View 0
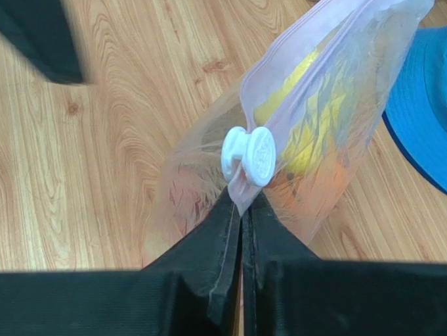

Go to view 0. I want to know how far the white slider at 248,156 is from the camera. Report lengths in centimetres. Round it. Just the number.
11
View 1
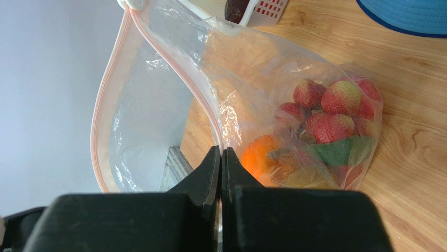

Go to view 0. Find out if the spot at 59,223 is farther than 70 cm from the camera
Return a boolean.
False
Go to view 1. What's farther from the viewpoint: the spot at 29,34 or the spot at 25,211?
spot at 29,34
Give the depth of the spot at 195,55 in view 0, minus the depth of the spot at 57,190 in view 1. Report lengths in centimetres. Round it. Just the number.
-15
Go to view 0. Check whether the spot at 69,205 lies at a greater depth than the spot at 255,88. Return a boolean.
True
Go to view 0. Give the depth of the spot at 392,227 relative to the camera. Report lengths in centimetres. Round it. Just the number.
46
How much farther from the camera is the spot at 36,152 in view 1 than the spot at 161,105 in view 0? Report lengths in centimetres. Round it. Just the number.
11
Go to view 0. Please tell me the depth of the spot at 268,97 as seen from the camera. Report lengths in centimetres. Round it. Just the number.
14
